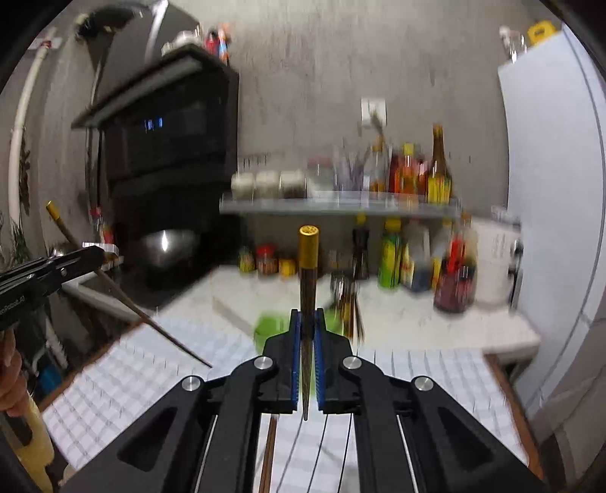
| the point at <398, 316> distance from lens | 24 inches |
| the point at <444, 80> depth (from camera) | 22 inches |
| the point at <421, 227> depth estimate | 27 inches |
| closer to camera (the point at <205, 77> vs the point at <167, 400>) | the point at <167, 400> |
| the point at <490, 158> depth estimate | 24 inches |
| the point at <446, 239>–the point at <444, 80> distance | 24 inches |
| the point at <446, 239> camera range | 26 inches |
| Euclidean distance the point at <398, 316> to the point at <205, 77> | 43 inches |
